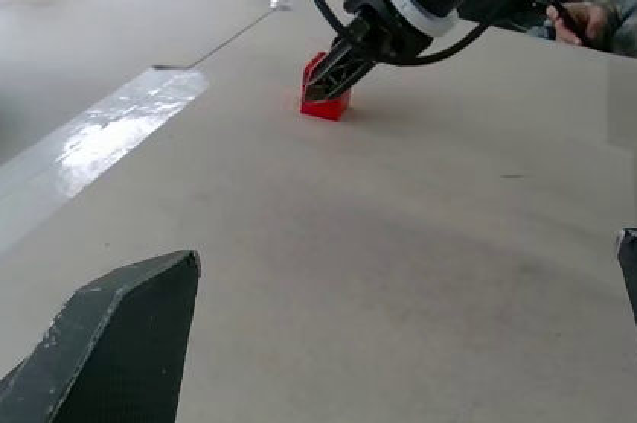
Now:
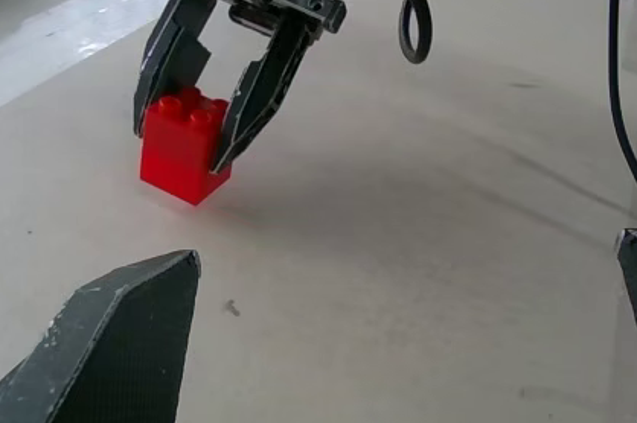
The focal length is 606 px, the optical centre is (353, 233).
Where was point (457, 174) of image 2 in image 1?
[467, 293]
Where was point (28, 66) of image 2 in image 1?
[2, 224]
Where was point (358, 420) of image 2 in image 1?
out of view
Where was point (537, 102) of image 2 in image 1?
[534, 196]
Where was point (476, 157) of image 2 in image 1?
[482, 270]
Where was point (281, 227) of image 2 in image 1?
[290, 387]
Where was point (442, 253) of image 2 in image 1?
[465, 394]
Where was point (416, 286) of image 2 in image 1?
out of view
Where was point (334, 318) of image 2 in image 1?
out of view
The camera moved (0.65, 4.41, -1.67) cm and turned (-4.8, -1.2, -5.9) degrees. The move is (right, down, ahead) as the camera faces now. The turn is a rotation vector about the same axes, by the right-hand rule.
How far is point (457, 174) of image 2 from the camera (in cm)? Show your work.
In image 1: (467, 293)
Lens distortion: small
With the camera's turn undone = (467, 293) rotated by (4.8, 1.2, 5.9) degrees = (475, 254)
Shift in y = 254 - 174 = 80 px
Pixels from centre = 254 - 233 = 21 px
Depth = (focal length × move down - pixels from centre × move ahead) / shift = (606 × 4.41 - 21 × (-1.67)) / 80 = (2672.46 - (-35.07)) / 80 = 2707.53 / 80 = 33.8 cm
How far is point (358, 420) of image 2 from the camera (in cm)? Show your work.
In image 1: out of view, so can't triangulate
Estimated depth ≈ 21.7 cm
